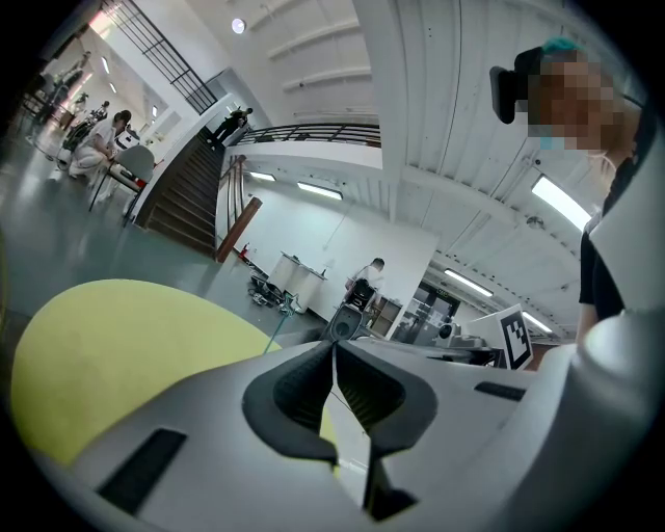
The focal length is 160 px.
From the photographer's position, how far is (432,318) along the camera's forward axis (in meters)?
4.219

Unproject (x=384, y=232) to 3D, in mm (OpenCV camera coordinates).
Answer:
(982, -632, 2836)

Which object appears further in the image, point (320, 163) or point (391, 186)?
point (320, 163)

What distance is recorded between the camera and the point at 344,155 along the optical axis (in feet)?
6.711

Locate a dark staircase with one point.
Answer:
[182, 203]

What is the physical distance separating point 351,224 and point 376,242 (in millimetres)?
635

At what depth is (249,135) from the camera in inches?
156.91

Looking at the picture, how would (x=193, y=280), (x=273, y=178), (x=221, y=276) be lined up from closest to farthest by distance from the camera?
(x=193, y=280) → (x=221, y=276) → (x=273, y=178)

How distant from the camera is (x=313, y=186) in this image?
113.65 inches

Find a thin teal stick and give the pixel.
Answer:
[275,333]

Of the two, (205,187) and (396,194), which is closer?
(396,194)

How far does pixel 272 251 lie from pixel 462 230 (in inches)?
147.27

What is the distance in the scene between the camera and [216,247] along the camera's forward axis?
89.22 inches

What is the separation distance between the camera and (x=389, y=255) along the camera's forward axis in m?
2.699

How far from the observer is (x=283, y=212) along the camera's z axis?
3.704 metres

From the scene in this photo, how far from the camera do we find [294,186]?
12.749 feet

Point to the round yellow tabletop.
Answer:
(104, 343)

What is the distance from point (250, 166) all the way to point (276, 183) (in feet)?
3.395

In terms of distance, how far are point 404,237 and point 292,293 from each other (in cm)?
233.9

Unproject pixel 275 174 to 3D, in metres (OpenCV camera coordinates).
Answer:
(-1.589, -2.563, 3.870)
